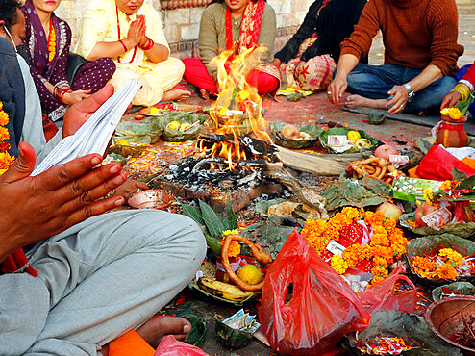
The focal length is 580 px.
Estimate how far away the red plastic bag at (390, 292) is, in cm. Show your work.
Edges: (369, 313), (414, 284)
Actual span ≈ 25.0 cm
Apparent span = √((414 - 369)² + (313 - 284)²) = 54 px
Depth = focal length × actual span / apparent span = 580 × 25.0 / 54 = 268.5 cm
